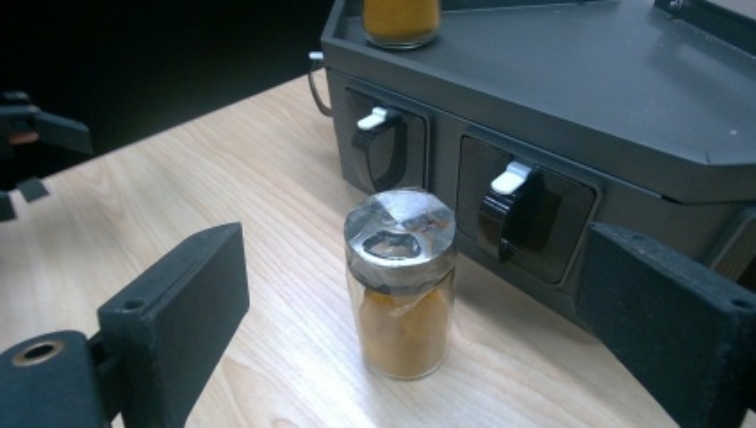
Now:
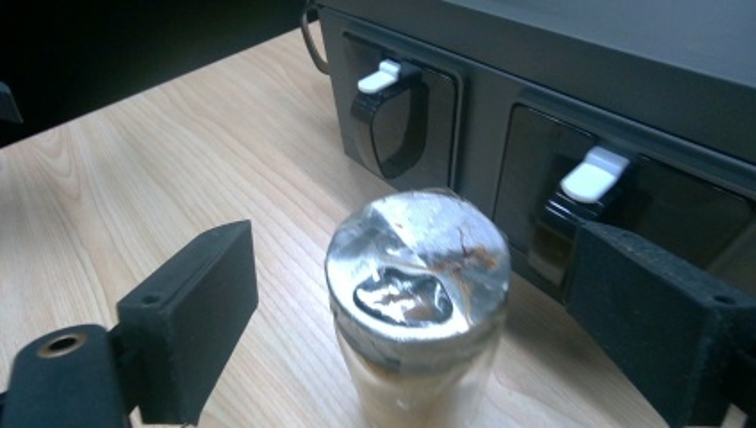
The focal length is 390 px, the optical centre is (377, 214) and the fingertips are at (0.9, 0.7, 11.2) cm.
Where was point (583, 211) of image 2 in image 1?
[504, 200]
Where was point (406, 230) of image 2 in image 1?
[393, 210]
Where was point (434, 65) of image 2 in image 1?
[410, 110]
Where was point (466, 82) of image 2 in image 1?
[431, 122]
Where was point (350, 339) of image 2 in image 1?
[360, 276]
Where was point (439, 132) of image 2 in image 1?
[415, 157]
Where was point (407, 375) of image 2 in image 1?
[396, 294]
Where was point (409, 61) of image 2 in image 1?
[393, 108]
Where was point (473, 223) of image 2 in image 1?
[434, 206]
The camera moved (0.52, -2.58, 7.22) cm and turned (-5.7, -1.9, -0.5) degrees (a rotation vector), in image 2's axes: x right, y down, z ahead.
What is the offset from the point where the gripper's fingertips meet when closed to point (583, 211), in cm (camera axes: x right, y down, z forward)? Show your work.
In image 1: (504, 200)
Lens distortion: small
With the camera's turn undone = (504, 200) rotated by (5.7, 1.9, 0.5) degrees = (520, 162)
Disparity in x = 520 - 583 = -63 px
Pixels from centre = 520 - 377 = 143 px
Depth = (focal length * move right - pixels from centre * move ahead) / disparity = (390 * 0.52 - 143 * 7.22) / (-63) = (202.8 - 1032.46) / (-63) = -829.66 / (-63) = 13.2 cm
Right of the camera = (x - centre x) * depth / focal length = (583 - 377) * 13.2 / 390 = 7.0 cm
Down from the camera = (y - centre y) * depth / focal length = (211 - 214) * 13.2 / 390 = -0.1 cm
From the fingertips = (right, down, depth) - fingertips = (7.0, -0.1, 13.2) - (0.9, 0.7, 11.2) = (6.1, -0.8, 2.0) cm
Would the fingertips close on that exact spot? no
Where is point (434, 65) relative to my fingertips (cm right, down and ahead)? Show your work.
In image 1: (410, 110)
Lens distortion: small
With the camera's turn undone = (410, 110) rotated by (5.7, 1.9, 0.5) degrees = (425, 67)
Disparity in x = 425 - 434 = -9 px, too small to triangulate
Estimated depth ~ 19.9 cm
Right of the camera = (x - centre x) * depth / focal length = (434 - 377) * 19.9 / 390 = 2.9 cm
Down from the camera = (y - centre y) * depth / focal length = (65 - 214) * 19.9 / 390 = -7.6 cm
From the fingertips = (right, down, depth) - fingertips = (2.9, -7.6, 19.9) - (0.9, 0.7, 11.2) = (2.0, -8.3, 8.7) cm
Would the fingertips close on that exact spot? no
